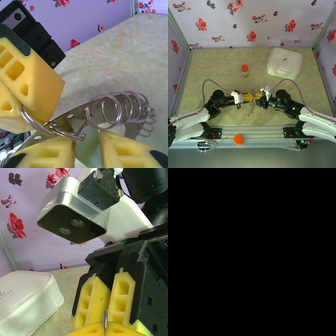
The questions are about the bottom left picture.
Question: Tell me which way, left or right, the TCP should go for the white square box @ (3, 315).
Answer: Left.

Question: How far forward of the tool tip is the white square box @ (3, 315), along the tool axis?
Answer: 208 mm.

